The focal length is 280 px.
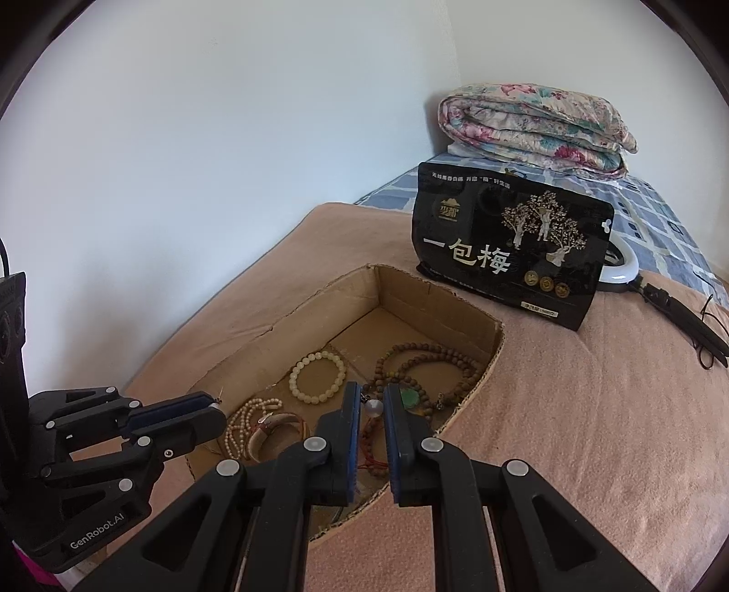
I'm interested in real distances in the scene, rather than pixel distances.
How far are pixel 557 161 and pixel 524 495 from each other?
1.067m

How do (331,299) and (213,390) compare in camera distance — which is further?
(331,299)

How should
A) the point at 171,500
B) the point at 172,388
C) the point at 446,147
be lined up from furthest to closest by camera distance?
the point at 446,147, the point at 172,388, the point at 171,500

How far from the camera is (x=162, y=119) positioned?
25.4 centimetres

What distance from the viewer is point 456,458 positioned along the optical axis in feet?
0.235

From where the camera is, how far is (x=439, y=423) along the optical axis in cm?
21.4

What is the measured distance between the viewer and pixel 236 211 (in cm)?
43.2

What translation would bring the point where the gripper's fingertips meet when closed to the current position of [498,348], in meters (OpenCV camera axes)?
(0.099, -0.011, 0.062)

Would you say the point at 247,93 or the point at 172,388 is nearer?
the point at 172,388

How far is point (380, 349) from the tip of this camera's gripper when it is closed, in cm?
15.9

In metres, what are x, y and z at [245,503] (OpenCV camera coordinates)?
(-0.033, 0.053, 0.060)

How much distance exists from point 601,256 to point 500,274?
4.84 inches

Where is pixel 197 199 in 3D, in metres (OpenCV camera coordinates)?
(-0.266, -0.183, 0.363)

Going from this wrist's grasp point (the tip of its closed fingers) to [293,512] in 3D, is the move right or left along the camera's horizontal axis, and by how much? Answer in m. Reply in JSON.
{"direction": "left", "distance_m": 0.018}

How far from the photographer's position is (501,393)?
22.9cm

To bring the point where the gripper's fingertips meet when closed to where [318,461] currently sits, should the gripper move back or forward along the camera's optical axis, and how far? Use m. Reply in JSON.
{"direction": "back", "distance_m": 0.058}

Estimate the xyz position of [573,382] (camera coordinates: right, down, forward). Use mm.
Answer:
(206, 67, 215)

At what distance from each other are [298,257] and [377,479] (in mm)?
371

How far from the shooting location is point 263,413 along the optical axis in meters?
0.248

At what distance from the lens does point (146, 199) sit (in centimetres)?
29.2

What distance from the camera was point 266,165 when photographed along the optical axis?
444mm

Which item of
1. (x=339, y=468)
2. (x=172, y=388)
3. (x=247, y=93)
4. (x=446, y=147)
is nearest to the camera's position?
(x=339, y=468)

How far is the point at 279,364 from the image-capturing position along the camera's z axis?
10.87 inches

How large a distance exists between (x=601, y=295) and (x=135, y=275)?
2.210 feet

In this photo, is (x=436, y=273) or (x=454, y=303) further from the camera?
(x=436, y=273)

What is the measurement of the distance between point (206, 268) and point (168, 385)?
21.1 cm

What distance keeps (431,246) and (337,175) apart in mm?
389
